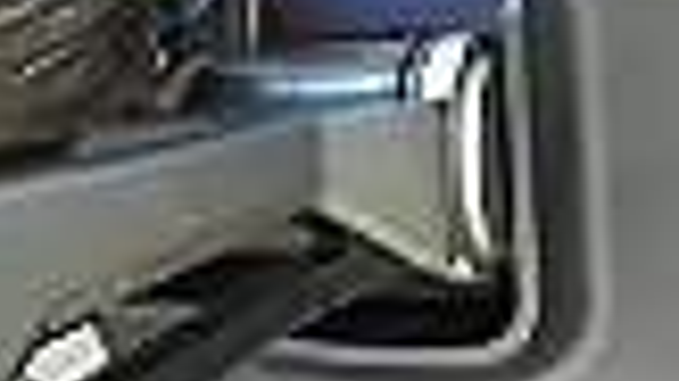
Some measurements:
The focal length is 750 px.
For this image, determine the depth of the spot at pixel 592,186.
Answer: 14.4 inches
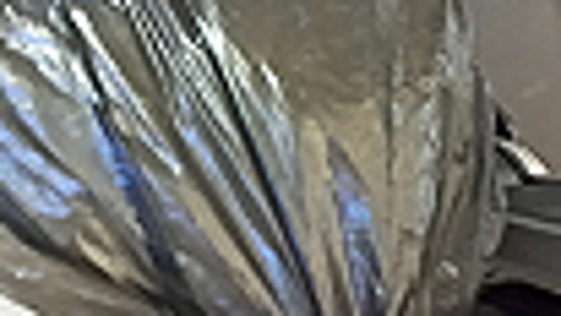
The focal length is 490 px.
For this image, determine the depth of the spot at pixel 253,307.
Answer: 4.9 inches
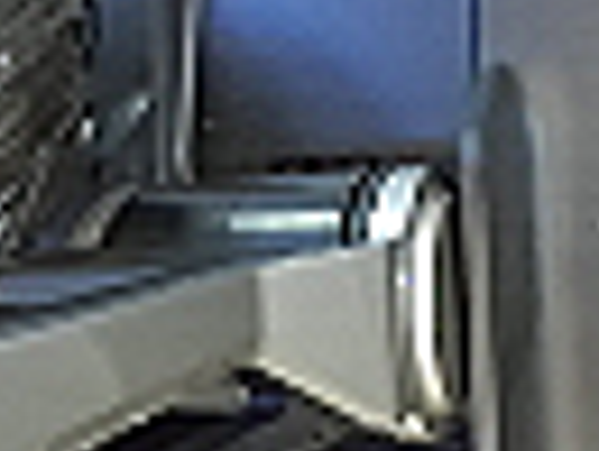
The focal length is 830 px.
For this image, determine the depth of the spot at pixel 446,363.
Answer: 13.5 inches
